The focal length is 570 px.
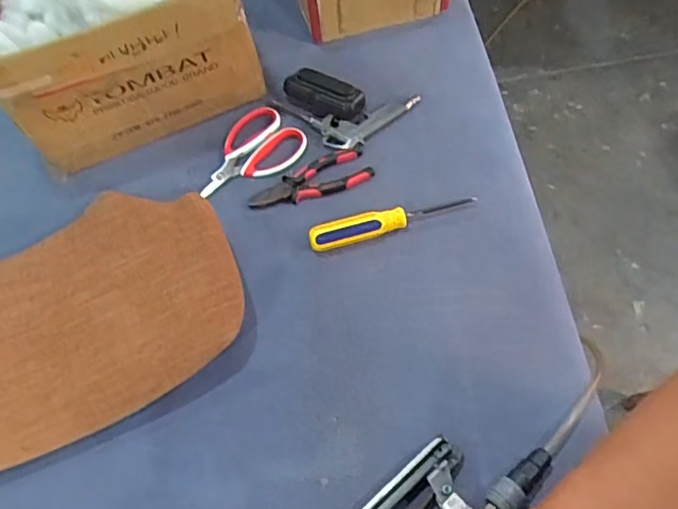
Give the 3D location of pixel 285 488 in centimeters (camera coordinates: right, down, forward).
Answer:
(-5.2, 22.4, 54.6)

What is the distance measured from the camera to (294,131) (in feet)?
2.376

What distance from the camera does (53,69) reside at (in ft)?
1.998

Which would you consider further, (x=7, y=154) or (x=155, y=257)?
(x=7, y=154)

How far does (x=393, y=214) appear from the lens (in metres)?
0.657

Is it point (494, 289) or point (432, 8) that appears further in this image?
point (432, 8)

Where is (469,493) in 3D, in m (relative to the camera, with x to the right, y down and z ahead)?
(0.120, 0.220, 0.523)

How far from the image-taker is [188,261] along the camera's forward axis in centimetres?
59.1

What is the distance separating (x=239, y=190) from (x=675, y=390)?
522mm

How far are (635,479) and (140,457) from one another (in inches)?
17.65

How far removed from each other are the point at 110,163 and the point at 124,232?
159 mm

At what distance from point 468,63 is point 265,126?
0.307 m

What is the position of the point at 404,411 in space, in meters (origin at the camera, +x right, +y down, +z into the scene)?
(0.066, 0.158, 0.572)

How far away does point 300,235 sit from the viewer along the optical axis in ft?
2.210

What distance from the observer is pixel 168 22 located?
24.35 inches

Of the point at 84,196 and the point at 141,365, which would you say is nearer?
the point at 141,365

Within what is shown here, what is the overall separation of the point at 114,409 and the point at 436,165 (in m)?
0.450

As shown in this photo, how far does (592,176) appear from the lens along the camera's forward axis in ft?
5.097

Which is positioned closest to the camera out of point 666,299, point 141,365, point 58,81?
point 141,365

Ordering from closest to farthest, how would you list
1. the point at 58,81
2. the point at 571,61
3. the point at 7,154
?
the point at 58,81 → the point at 7,154 → the point at 571,61

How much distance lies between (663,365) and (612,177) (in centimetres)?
53.7

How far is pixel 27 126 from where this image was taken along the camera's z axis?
671mm

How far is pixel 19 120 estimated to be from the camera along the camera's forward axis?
66.0cm
